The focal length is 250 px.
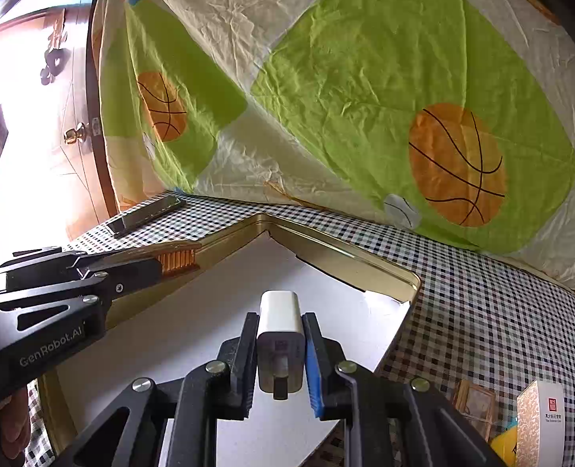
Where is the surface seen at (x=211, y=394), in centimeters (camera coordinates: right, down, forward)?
(-2.3, 4.9, 6.0)

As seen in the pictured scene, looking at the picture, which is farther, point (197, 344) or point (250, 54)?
point (250, 54)

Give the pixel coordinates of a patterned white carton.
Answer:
[539,428]

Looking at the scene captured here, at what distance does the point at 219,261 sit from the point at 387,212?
25.0 centimetres

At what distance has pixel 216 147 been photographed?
404 mm

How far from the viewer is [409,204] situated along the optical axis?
0.315 metres

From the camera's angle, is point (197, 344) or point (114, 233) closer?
point (197, 344)

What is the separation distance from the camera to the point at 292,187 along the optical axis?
40.0 centimetres

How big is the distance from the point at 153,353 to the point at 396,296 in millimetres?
222

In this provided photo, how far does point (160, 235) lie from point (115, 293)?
0.266 metres

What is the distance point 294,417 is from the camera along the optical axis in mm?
125

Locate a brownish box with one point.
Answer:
[473, 408]

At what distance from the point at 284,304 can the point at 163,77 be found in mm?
482

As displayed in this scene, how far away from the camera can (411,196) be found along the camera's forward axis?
0.996 ft

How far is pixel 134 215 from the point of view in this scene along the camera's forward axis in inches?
15.88

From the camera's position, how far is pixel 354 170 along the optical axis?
1.088ft

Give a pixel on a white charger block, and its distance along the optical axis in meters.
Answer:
[279,325], 0.097 meters

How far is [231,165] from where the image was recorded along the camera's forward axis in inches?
16.21

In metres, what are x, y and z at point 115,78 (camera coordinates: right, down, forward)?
(-0.397, -0.386, 0.383)

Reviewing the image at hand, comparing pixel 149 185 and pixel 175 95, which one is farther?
pixel 149 185
